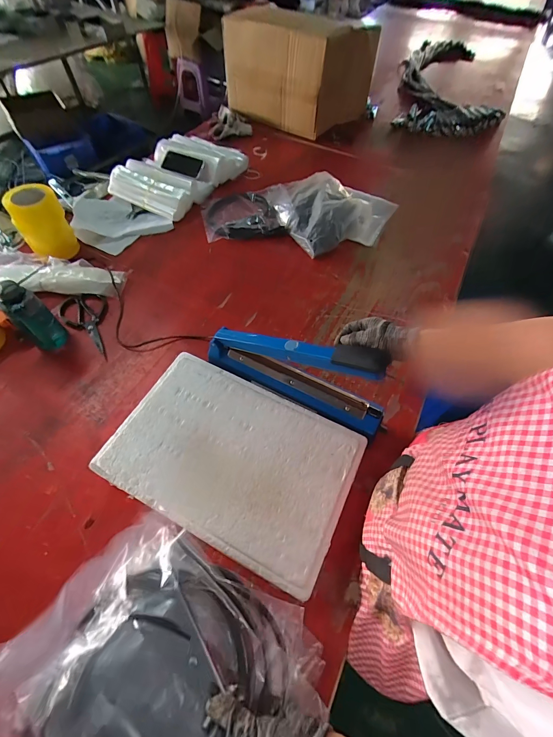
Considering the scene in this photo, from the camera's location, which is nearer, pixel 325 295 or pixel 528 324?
pixel 528 324

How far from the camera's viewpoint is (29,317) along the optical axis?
2.153ft

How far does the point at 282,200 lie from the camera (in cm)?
103.9

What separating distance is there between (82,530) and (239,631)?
337 mm

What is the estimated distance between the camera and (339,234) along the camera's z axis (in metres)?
0.94

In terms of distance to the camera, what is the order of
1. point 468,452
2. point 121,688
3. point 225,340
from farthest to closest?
1. point 225,340
2. point 121,688
3. point 468,452

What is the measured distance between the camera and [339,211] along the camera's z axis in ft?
3.10

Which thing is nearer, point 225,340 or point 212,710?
point 212,710

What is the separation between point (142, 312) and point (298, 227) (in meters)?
0.53

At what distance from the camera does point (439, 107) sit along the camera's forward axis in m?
1.15

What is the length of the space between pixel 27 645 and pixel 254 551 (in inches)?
11.33

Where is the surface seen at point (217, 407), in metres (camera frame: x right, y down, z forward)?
(-0.115, 0.075, 0.616)

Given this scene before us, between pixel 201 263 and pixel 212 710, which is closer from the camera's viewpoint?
pixel 212 710

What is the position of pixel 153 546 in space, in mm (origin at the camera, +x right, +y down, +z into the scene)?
(-181, 263, 468)

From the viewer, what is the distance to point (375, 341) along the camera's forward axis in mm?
495

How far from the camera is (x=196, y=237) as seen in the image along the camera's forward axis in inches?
38.19

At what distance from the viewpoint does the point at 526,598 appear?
19.2cm

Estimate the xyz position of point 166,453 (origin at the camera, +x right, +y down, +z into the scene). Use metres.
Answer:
(-0.199, 0.153, 0.573)

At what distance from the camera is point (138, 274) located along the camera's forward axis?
899 millimetres

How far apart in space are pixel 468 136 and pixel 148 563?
5.197 ft

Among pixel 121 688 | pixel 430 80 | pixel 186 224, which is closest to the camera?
pixel 121 688

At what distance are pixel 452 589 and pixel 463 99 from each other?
167.7 cm

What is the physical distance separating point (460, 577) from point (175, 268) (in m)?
0.91
